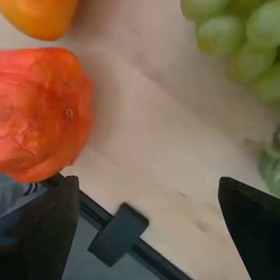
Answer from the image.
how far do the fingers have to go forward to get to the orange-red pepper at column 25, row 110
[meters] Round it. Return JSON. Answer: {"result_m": 0.02}
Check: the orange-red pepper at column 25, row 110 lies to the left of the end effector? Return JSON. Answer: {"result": true}
